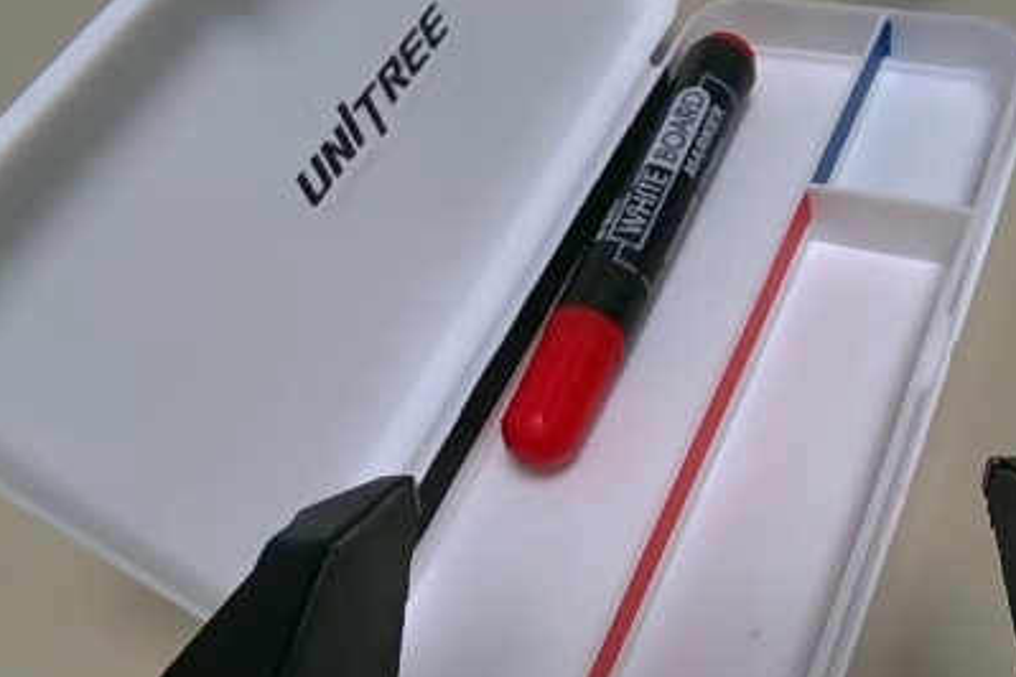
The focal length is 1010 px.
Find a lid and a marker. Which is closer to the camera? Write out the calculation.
Lid: at (225, 278), depth ≈ 17.1 cm
Marker: at (620, 271), depth ≈ 21.1 cm
Comparison: 17.1 < 21.1
Answer: lid
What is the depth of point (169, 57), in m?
0.161
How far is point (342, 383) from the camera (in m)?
0.189
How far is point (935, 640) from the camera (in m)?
0.177
